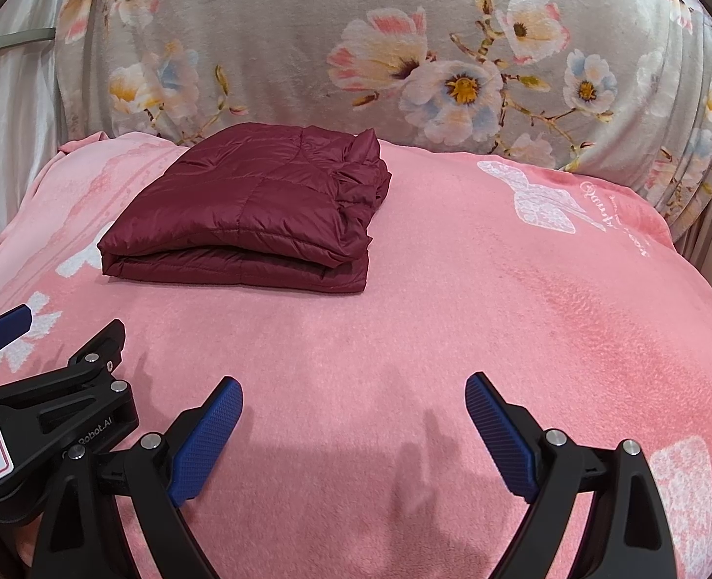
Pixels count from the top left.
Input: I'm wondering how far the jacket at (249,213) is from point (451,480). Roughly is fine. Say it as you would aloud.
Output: eight inches
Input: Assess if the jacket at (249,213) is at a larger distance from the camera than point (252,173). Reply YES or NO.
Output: NO
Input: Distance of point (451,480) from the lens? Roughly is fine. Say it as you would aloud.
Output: five inches
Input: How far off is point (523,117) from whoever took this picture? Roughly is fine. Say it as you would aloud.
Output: nineteen inches
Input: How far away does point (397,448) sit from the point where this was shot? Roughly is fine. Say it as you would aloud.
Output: five inches
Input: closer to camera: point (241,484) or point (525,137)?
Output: point (241,484)
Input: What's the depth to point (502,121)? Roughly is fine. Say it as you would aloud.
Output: twenty inches
